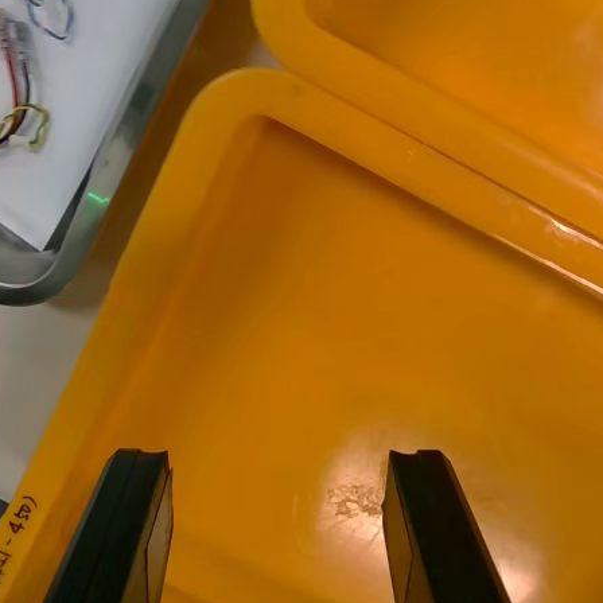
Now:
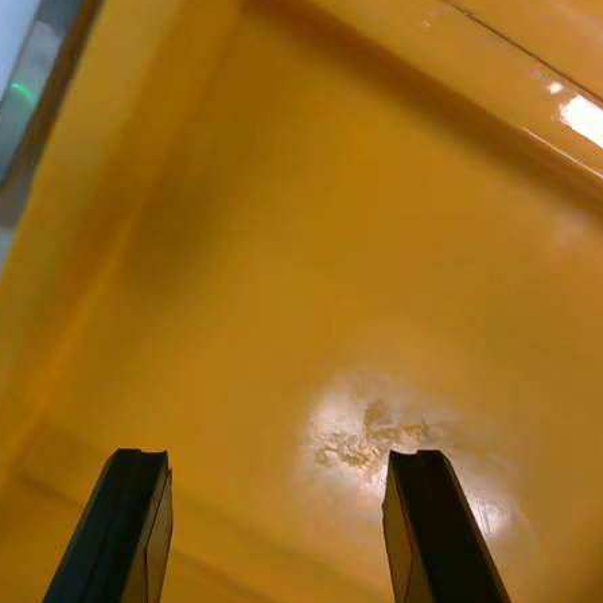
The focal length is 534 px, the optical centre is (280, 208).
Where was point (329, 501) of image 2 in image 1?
[352, 551]
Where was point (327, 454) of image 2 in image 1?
[348, 505]
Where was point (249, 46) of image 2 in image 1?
[273, 159]
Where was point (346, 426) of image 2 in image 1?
[365, 478]
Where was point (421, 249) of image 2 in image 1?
[421, 319]
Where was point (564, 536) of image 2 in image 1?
[571, 582]
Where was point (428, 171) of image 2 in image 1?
[422, 254]
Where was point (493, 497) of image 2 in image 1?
[501, 544]
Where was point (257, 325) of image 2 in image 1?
[284, 387]
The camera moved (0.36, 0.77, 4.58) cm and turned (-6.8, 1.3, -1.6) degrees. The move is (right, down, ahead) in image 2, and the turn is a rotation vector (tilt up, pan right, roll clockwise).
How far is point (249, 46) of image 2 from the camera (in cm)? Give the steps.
In image 1: (273, 159)
Lens distortion: small
Without the rotation = (273, 159) rotated by (6.8, -1.3, 1.6) degrees = (263, 94)
Shift in y = 94 − 46 = 48 px
Pixels from centre = 94 − 208 = -114 px
Depth = (focal length × move down − pixels from centre × move ahead) ÷ shift = (534 × 0.77 − (-114) × 4.58) ÷ 48 = (411.18 − (-522.12)) ÷ 48 = 933.3 ÷ 48 = 19.4 cm
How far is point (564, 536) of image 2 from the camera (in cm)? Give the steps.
In image 1: (571, 582)
Lens distortion: too large to triangulate
Depth ≈ 25.1 cm
